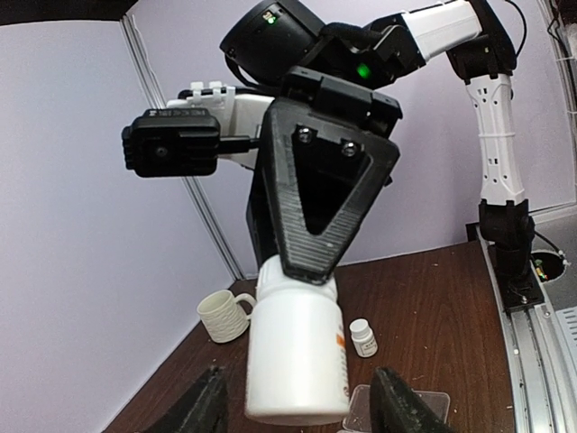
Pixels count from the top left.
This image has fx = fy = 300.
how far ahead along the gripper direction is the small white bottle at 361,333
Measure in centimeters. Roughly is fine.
26
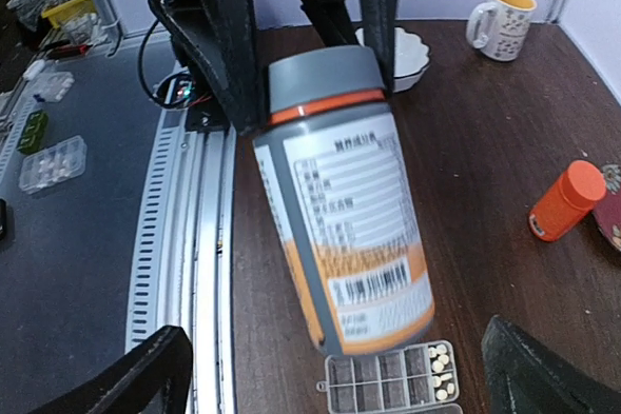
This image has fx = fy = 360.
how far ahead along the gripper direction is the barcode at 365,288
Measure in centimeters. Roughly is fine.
2
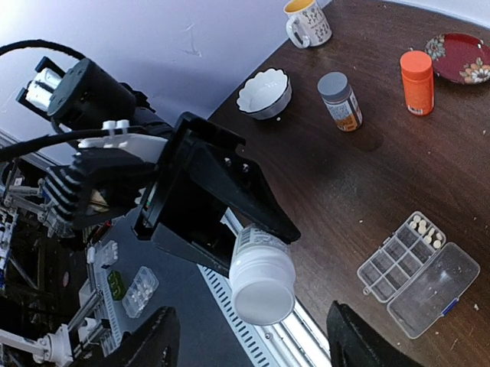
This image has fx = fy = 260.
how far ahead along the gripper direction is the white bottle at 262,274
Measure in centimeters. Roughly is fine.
2
